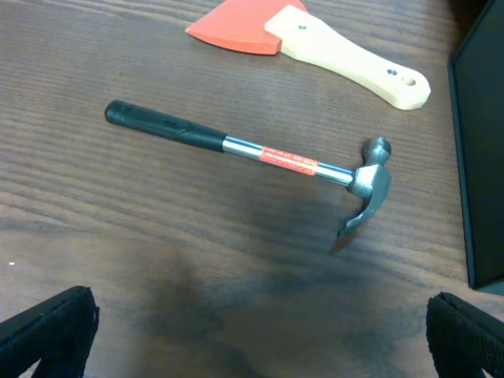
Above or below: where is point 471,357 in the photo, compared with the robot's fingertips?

Below

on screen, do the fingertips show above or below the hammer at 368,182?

Below

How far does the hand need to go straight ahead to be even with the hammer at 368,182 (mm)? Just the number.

107

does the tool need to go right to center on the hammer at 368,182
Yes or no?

Yes

